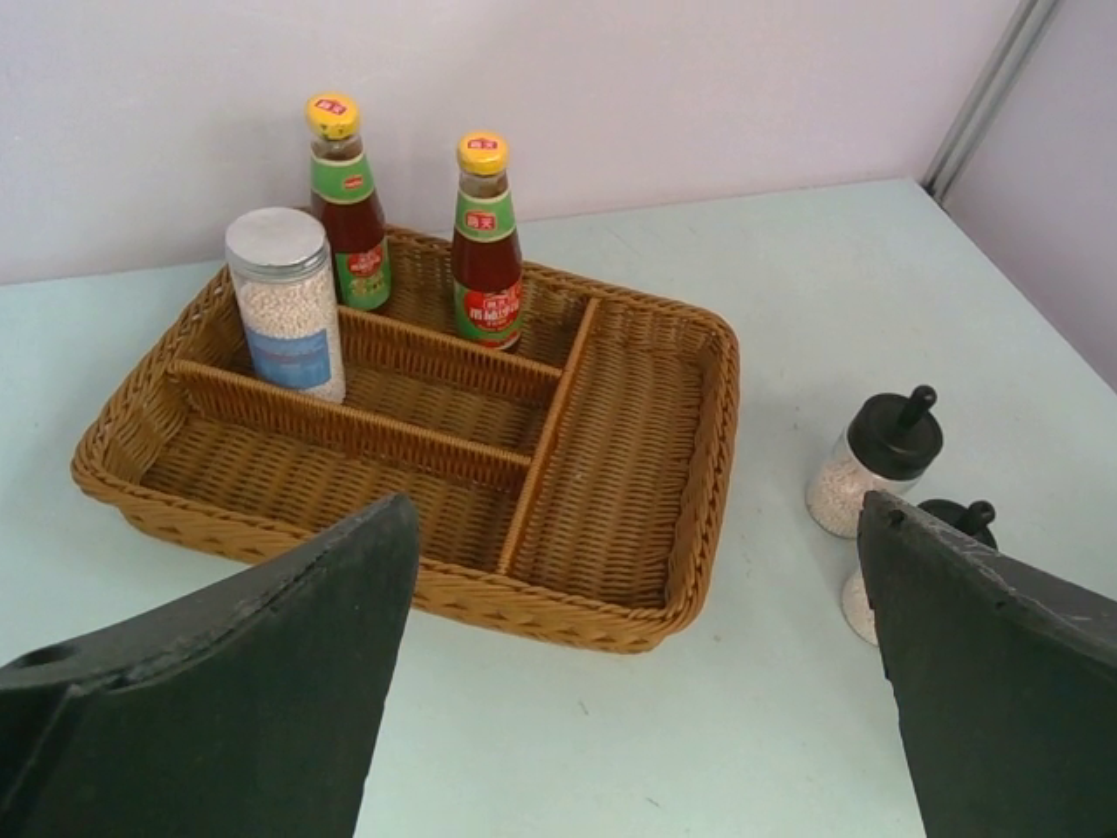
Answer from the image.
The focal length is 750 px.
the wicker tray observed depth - 21.4in
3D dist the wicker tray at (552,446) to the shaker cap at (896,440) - 9.5in
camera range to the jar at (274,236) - 18.0in
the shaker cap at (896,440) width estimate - 2.6in
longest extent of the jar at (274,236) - 4.8in
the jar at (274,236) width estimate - 2.2in
